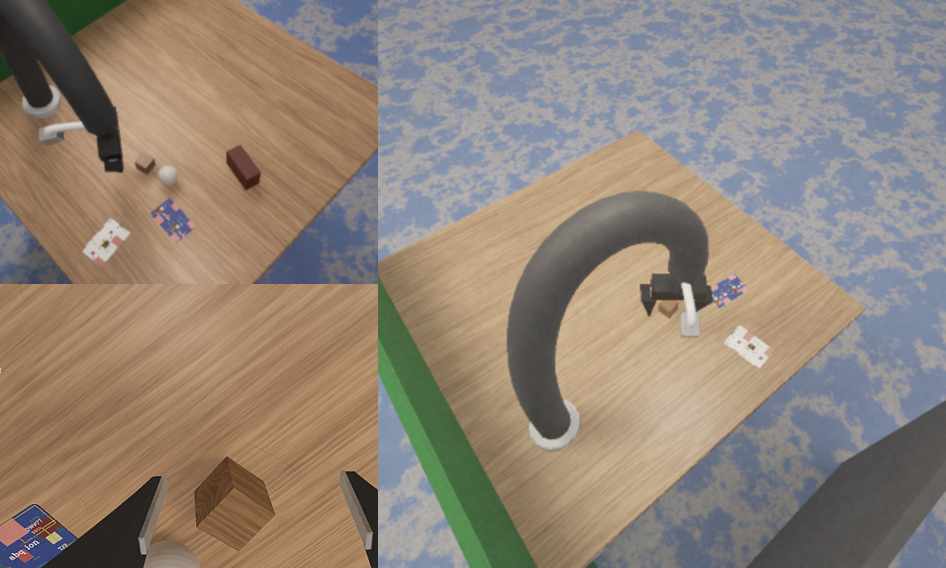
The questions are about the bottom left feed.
Q: TCP to the block, side/vertical/depth components?
A: Left by 1.0 centimeters, down by 3.6 centimeters and forward by 3.0 centimeters.
Q: Self-check: in my camera frame, up or down to aim at the card located at (32, 539)?
A: Down.
Q: What's the remaining forward stroke to the card located at (32, 539)?
A: 4.1 centimeters.
Q: Identify whether the card located at (32, 539) is left or right of the gripper in the image.
A: Left.
